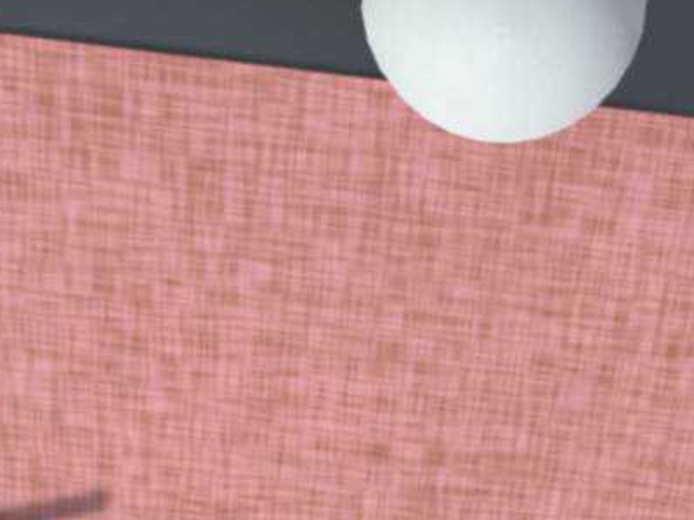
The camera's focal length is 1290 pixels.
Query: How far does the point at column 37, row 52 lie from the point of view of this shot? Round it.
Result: 0.30 m.
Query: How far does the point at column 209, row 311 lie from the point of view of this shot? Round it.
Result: 0.33 m.
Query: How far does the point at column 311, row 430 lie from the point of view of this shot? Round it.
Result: 0.34 m.
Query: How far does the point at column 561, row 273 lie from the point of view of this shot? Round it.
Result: 0.31 m.
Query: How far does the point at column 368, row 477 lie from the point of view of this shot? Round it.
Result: 0.34 m.
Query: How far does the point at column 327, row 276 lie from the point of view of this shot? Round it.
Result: 0.32 m.
